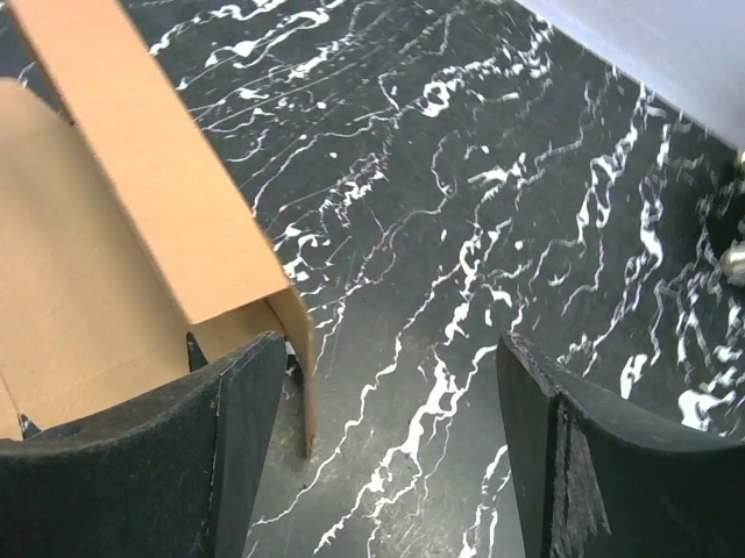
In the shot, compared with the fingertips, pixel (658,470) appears lower.
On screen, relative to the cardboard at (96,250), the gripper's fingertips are lower.
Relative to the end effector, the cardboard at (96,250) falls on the left.
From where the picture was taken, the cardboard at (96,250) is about 30.7 centimeters away.
